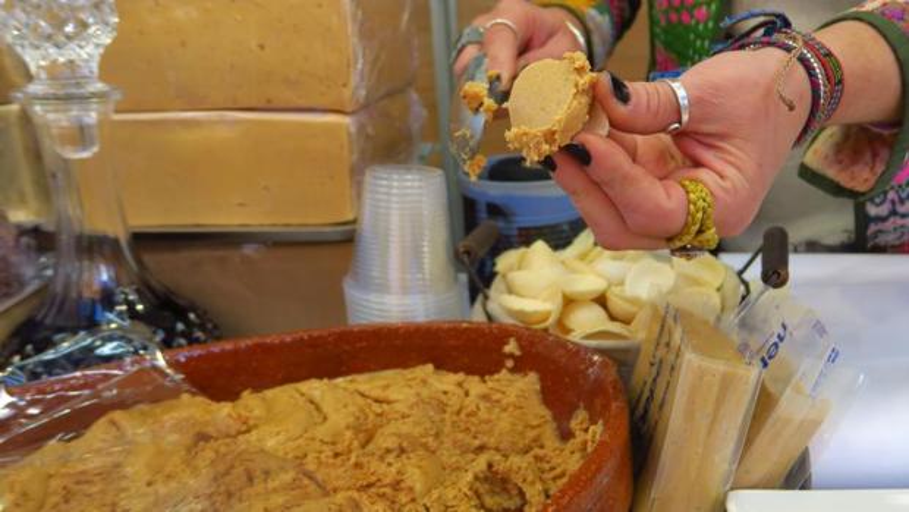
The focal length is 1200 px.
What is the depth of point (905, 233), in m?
0.729
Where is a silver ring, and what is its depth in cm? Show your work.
Position in the image: (682, 104)
Endpoints: (676, 78), (679, 131)
Apparent span = sqrt((679 - 676)**2 + (131 - 78)**2) = 53 px
Physical span ~ 2.2 cm
Distance from the camera = focal length * physical span / apparent span = 1200 * 2.2 / 53 = 49.8 cm
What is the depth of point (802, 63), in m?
0.523
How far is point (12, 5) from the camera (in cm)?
60.3
